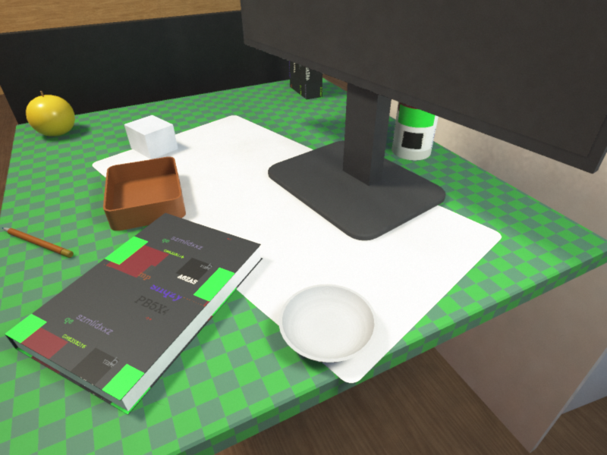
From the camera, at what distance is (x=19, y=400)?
32.5 centimetres

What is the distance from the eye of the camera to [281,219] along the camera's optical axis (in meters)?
0.52

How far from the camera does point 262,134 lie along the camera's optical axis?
2.372ft

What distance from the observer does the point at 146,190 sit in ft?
1.87

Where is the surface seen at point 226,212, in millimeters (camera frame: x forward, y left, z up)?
(530, 102, 20)

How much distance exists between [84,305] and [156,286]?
0.214ft

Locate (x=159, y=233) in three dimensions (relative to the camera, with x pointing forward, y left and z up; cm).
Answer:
(46.2, 16.5, -0.7)

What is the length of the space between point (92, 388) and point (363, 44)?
436mm

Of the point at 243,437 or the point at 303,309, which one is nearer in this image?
the point at 243,437

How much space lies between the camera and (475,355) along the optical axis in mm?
1017

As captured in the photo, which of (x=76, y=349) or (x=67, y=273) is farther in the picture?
(x=67, y=273)

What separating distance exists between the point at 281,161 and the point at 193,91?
0.45 m

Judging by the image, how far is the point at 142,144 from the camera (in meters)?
0.65

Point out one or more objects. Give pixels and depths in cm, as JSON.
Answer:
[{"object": "bowl", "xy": [328, 322], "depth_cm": 37.9}, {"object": "block", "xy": [151, 136], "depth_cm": 63.5}, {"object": "book", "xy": [137, 309], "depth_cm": 37.2}, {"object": "pen", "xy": [39, 242], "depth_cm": 47.4}]

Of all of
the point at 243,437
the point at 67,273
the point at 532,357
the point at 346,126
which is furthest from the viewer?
the point at 532,357

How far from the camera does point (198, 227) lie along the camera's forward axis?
18.50 inches

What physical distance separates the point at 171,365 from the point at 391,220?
296 mm

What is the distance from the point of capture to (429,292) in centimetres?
41.3
